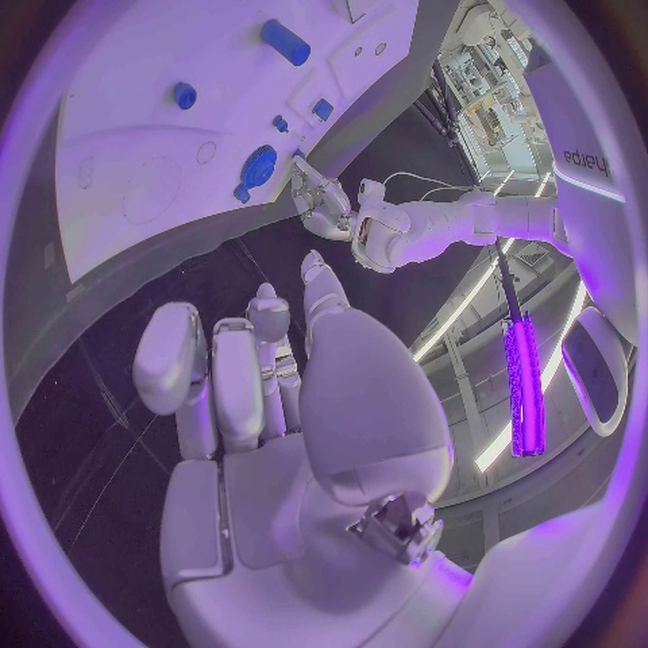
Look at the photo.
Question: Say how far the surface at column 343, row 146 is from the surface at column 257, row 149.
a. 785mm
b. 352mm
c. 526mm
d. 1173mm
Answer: b.

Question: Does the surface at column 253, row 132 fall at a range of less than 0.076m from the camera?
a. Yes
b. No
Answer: b.

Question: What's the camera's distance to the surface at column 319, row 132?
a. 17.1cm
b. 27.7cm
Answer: b.

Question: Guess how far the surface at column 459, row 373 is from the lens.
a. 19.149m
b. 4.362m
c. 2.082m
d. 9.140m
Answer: c.

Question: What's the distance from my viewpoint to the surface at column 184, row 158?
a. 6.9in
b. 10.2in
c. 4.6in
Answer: c.

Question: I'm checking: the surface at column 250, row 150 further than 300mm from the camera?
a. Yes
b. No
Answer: b.

